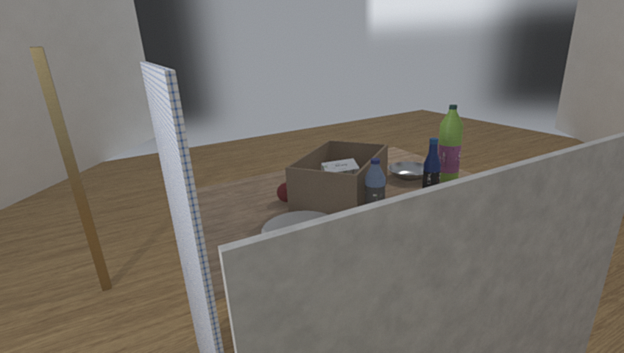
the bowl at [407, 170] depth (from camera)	163 cm
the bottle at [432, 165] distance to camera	129 cm
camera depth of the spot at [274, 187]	154 cm
